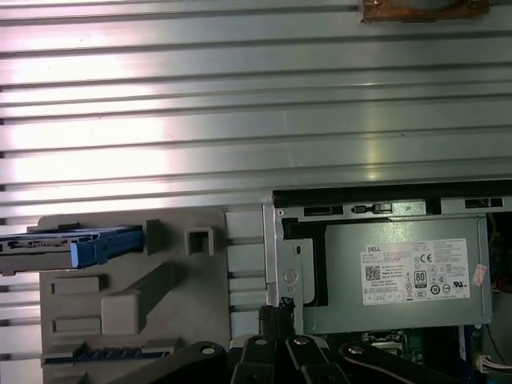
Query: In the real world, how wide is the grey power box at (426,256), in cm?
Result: About 7.6 centimeters, judging by the image.
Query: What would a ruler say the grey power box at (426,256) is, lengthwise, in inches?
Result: Estimated 4.5 inches.
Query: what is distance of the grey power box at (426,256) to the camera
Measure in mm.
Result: Roughly 222 millimeters from the viewpoint.
